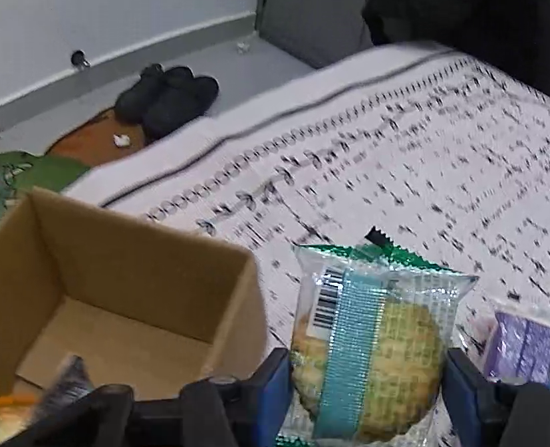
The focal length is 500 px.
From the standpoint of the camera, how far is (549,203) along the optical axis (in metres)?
0.401

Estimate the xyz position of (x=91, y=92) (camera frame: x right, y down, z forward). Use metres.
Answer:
(-0.524, -0.361, 1.290)

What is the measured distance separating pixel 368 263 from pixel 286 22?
151.1cm

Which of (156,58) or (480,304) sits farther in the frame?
(156,58)

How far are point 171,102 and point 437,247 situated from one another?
950 millimetres

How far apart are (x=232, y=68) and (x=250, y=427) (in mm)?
1430

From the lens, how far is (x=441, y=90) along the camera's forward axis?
0.525 m

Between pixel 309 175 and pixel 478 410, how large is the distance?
1.084ft

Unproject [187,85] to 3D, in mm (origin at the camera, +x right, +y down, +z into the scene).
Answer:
(-234, -352, 1232)

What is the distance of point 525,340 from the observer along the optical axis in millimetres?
261

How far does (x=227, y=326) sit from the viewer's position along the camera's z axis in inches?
8.15

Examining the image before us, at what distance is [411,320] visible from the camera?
5.03 inches

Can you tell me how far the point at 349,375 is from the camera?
126 millimetres

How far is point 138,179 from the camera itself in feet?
1.305

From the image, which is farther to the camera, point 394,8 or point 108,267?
point 394,8

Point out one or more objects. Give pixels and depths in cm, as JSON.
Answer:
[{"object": "cracker packet", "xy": [368, 356], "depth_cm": 12.6}]

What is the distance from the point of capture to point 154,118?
1149mm

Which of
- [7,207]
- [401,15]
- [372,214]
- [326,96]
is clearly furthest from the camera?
[7,207]
